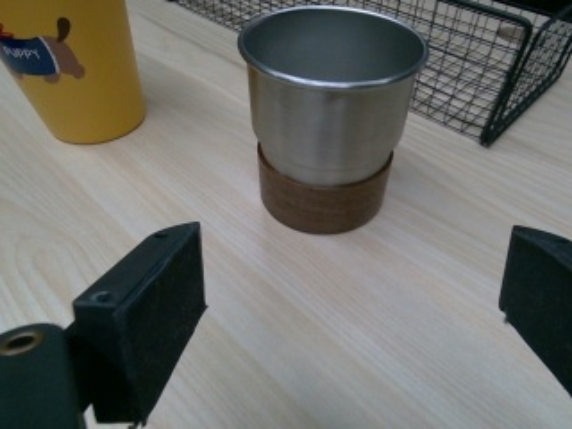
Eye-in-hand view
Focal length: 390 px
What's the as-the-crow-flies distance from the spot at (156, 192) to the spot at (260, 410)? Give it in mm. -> Around 130mm.
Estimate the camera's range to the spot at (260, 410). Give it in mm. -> Roughly 140mm from the viewpoint.
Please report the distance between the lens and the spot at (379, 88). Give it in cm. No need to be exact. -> I'd estimate 14cm.
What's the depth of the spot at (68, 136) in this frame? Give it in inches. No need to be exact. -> The spot at (68, 136) sits about 10in away.
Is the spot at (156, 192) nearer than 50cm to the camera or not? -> yes
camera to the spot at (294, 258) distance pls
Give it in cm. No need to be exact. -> About 19cm.
